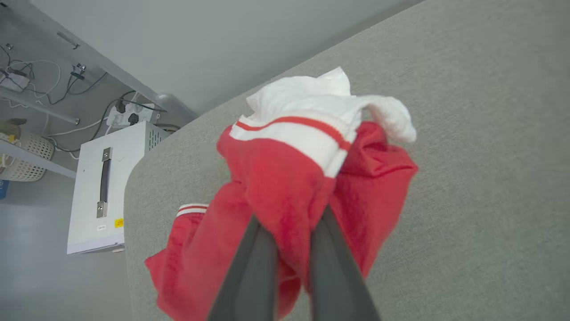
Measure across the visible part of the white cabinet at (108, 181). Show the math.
Real span ≈ 36.2 cm
Endpoints: (81, 253), (129, 126)
Span in the image = √((129 − 81)² + (253 − 126)²) = 136 px
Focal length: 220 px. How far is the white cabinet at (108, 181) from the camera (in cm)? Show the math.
Distance from the camera = focal length × real span / span in the image = 220 × 36.2 / 136 = 58.6 cm
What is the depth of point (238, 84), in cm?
58.4
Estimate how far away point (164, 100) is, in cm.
54.5
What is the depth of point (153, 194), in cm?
31.6
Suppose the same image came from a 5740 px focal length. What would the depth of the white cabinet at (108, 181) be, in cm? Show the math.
Distance from the camera = focal length × real span / span in the image = 5740 × 36.2 / 136 = 1527.9 cm
